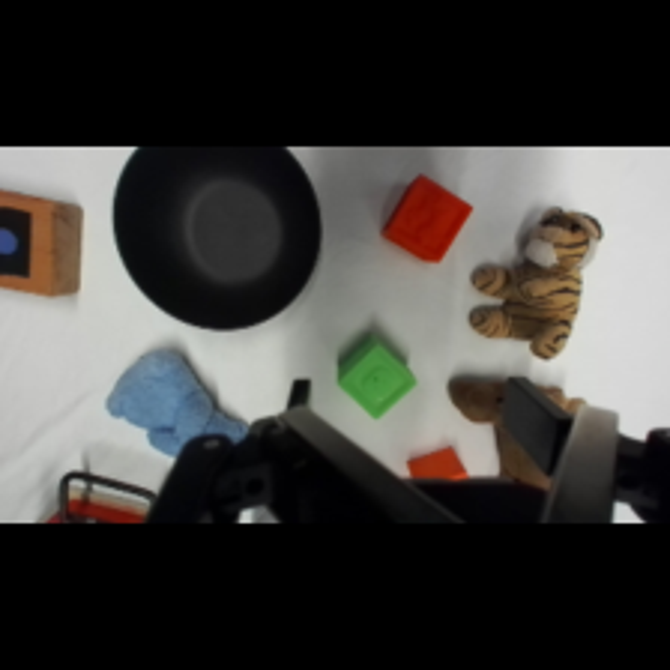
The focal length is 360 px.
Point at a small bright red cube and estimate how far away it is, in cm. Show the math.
Location: (426, 219)
Edges: (408, 249), (444, 191)
Span in the image = √((444 − 408)² + (249 − 191)²) = 68 px
True span ≈ 5.7 cm
Depth = focal length × true span ÷ span in the image = 360 × 5.7 ÷ 68 = 30.2 cm
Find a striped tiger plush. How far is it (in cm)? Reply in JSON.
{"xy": [530, 288], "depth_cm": 32.0}
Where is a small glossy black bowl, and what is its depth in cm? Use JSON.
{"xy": [219, 234], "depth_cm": 36.1}
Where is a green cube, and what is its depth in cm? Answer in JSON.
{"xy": [375, 375], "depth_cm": 34.9}
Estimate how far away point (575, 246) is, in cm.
31.8
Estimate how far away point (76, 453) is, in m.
0.411
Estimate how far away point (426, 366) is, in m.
0.397
